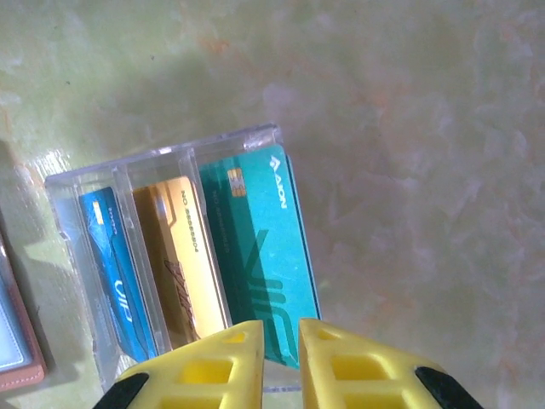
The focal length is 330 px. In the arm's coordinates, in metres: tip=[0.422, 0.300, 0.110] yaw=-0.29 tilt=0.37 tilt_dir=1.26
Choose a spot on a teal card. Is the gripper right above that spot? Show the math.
Teal card: at (260, 256)
Spot straight below the gripper: (279, 294)
Offset right in the picture ≈ -0.007 m
Offset up in the picture ≈ 0.014 m
Picture right, in the arm's axes = (cos(yaw), sin(yaw)) = (cos(-0.29), sin(-0.29)) = (0.958, -0.286)
Picture up, in the arm's axes = (-sin(yaw), cos(yaw)) = (0.286, 0.958)
Move = offset right × picture right + offset up × picture up = -0.007 × (0.958, -0.286) + 0.014 × (0.286, 0.958) = (-0.003, 0.015) m
Goal = tip + move = (0.422, 0.300) + (-0.003, 0.015) = (0.419, 0.315) m
Length of the move = √((-0.003)² + 0.015²) = 0.015 m
Lined up (within 0.02 m)? 0.015 < 0.02, so yes
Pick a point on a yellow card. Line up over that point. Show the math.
Yellow card: at (187, 256)
Spot straight below the gripper: (279, 294)
Offset right in the picture ≈ -0.037 m
Offset up in the picture ≈ 0.013 m
Picture right, in the arm's axes = (cos(yaw), sin(yaw)) = (cos(-0.29), sin(-0.29)) = (0.958, -0.286)
Picture up, in the arm's axes = (-sin(yaw), cos(yaw)) = (0.286, 0.958)
Move = offset right × picture right + offset up × picture up = -0.037 × (0.958, -0.286) + 0.013 × (0.286, 0.958) = (-0.032, 0.023) m
Goal = tip + move = (0.422, 0.300) + (-0.032, 0.023) = (0.390, 0.323) m
Length of the move = √((-0.032)² + 0.023²) = 0.039 m
Lined up before the move (within 0.02 m)? 0.039 ≥ 0.02, so no
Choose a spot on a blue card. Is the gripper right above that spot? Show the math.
Blue card: at (115, 264)
Spot straight below the gripper: (279, 294)
Offset right in the picture ≈ -0.077 m
Offset up in the picture ≈ 0.006 m
Picture right, in the arm's axes = (cos(yaw), sin(yaw)) = (cos(-0.29), sin(-0.29)) = (0.958, -0.286)
Picture up, in the arm's axes = (-sin(yaw), cos(yaw)) = (0.286, 0.958)
Move = offset right × picture right + offset up × picture up = -0.077 × (0.958, -0.286) + 0.006 × (0.286, 0.958) = (-0.072, 0.028) m
Goal = tip + move = (0.422, 0.300) + (-0.072, 0.028) = (0.350, 0.328) m
Length of the move = √((-0.072)² + 0.028²) = 0.077 m
Lined up (within 0.02 m)? 0.077 ≥ 0.02, so no
